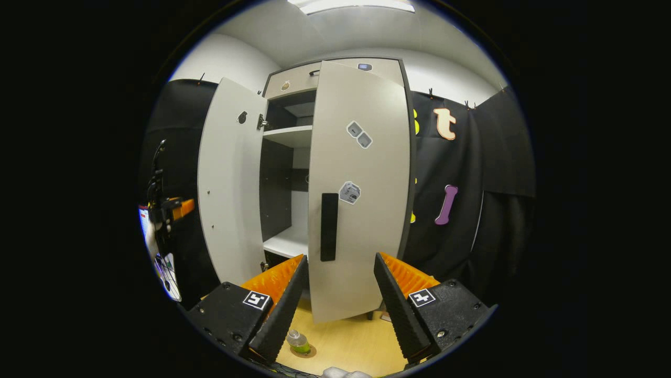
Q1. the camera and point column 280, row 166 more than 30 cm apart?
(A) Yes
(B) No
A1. (A) Yes

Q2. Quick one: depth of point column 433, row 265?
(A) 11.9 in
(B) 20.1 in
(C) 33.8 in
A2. (C) 33.8 in

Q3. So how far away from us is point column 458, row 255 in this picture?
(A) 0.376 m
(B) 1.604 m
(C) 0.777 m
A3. (C) 0.777 m

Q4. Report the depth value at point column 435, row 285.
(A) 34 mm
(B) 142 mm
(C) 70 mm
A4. (C) 70 mm

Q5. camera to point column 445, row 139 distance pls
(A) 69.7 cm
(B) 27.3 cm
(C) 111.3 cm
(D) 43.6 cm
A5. (A) 69.7 cm

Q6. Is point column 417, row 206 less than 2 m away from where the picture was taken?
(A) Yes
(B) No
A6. (A) Yes

